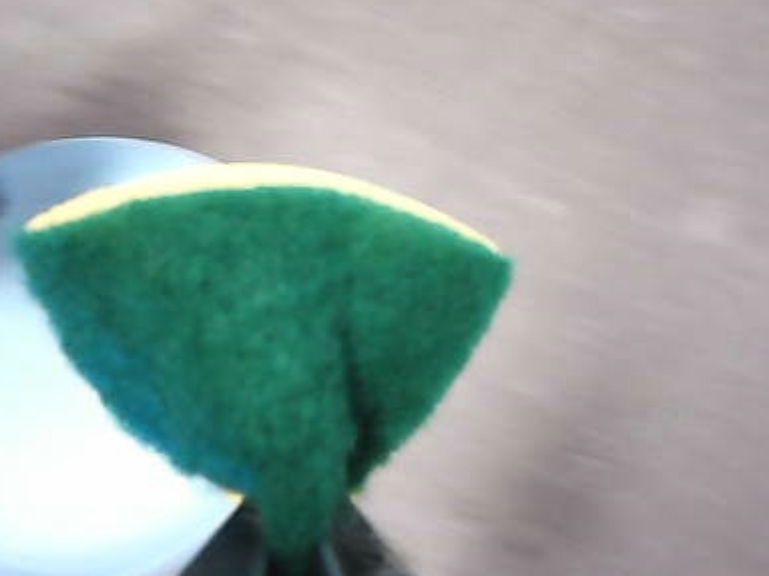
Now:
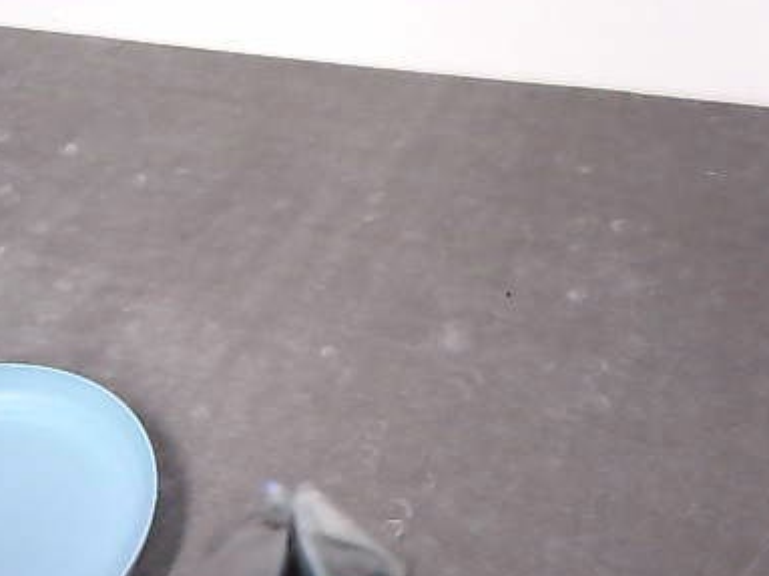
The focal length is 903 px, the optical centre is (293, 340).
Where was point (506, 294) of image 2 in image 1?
out of view
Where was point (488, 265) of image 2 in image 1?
out of view
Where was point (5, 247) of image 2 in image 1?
out of view
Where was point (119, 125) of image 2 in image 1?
out of view
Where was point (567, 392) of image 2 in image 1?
out of view
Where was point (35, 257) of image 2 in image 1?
out of view
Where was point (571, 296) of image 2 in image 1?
out of view
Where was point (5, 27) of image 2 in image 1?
out of view
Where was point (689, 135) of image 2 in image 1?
out of view
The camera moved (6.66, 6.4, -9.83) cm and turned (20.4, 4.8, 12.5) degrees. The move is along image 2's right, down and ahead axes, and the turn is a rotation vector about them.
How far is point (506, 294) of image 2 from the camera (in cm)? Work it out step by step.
Same point in image 1: out of view, so can't triangulate
Depth by eye ≈ 56.2 cm
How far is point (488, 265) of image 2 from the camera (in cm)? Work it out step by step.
Same point in image 1: out of view, so can't triangulate
Depth by eye ≈ 58.4 cm
